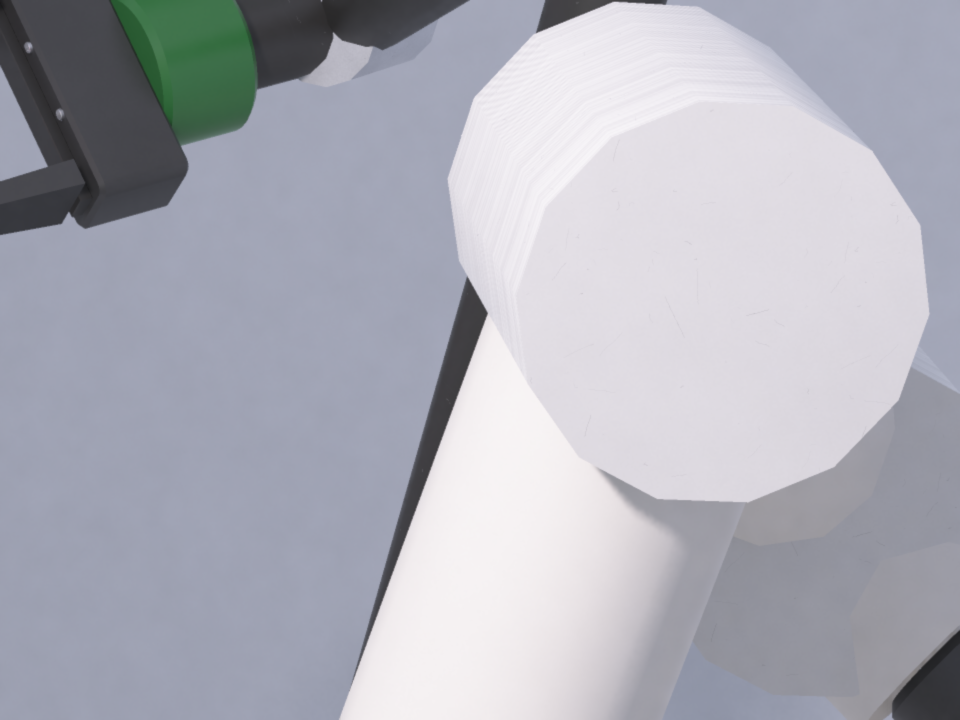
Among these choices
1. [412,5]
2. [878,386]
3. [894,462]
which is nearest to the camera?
[878,386]

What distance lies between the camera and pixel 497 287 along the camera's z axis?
1044 millimetres

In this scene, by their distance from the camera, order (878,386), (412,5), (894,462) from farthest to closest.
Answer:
(412,5) → (894,462) → (878,386)

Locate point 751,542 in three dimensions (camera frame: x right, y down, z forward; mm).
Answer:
(75, 50, 1167)

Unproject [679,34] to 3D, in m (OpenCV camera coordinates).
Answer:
(0.051, -0.083, 1.074)

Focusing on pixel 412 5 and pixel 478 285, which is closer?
pixel 478 285

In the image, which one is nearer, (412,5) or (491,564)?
(491,564)

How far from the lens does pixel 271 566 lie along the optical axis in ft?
12.42

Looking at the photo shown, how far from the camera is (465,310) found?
63.85 inches

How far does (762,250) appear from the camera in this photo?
1016 mm

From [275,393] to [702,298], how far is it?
2735mm

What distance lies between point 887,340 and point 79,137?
83.4 cm

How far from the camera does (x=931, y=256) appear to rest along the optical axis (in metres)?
3.57

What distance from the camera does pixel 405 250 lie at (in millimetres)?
3678

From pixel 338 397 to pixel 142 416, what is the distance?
184 millimetres

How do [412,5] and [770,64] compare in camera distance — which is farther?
[412,5]

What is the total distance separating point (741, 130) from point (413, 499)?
65.8cm

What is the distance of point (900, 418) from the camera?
1163mm

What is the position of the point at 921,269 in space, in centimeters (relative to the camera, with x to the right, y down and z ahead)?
(10.7, -2.2, 102.4)

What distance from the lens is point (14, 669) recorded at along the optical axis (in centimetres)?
387.2

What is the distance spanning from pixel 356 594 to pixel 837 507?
2625mm

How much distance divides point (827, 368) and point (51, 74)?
0.84 meters

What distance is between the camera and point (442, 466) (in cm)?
107.5
